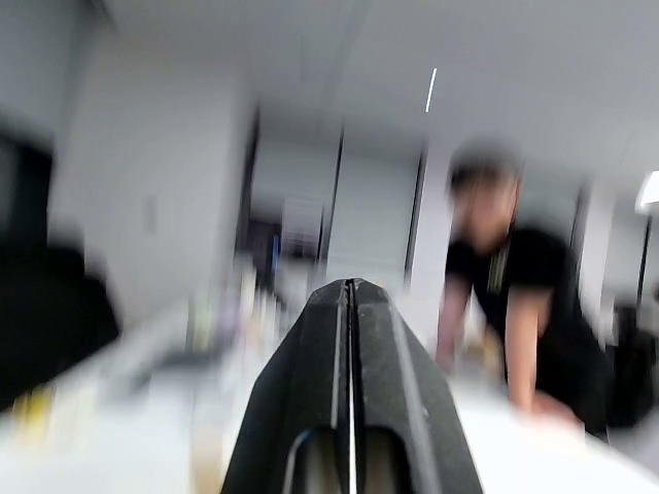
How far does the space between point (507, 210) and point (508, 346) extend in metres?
0.40

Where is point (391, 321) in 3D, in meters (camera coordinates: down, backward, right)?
(0.013, -0.072, 0.012)

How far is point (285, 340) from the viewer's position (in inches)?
2.81

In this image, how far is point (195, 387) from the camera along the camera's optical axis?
28.74 inches

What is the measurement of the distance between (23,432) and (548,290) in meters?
1.17

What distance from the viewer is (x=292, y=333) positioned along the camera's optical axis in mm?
72

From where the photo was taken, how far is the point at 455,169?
96.3 cm

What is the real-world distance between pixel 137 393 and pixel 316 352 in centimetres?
78.1

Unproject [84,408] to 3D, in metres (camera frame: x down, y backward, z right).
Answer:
(0.257, -0.570, -0.468)

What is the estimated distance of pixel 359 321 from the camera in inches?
2.83

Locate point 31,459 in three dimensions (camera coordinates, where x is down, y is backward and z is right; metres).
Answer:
(0.277, -0.439, -0.446)

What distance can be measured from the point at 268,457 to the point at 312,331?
0.03 meters

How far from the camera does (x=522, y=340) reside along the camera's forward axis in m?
0.88

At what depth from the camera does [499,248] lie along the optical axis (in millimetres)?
963

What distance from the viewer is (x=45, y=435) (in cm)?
49.4

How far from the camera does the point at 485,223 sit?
3.048ft
